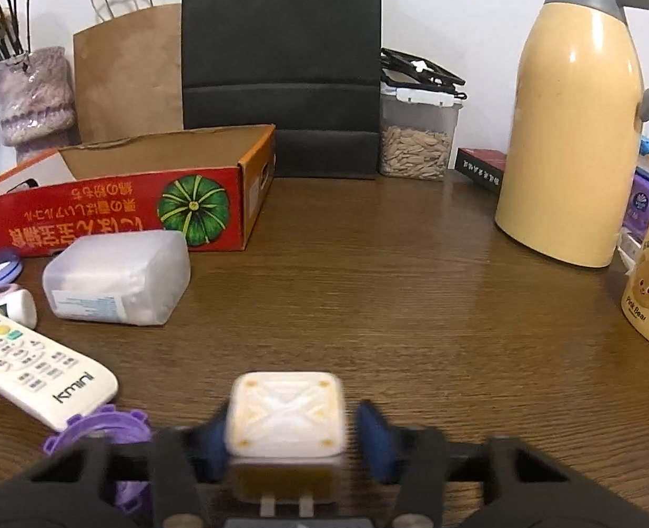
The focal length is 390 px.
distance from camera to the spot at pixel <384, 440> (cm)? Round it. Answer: 10
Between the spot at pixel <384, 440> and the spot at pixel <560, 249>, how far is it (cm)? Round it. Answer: 32
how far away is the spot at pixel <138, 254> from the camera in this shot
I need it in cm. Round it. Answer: 22
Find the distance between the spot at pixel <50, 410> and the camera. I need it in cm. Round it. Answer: 13
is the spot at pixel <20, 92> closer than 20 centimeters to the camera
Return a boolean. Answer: False
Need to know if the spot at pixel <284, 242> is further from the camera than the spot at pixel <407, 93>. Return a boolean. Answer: False
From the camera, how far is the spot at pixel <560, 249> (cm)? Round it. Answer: 33
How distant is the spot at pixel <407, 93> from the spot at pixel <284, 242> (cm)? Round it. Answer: 28
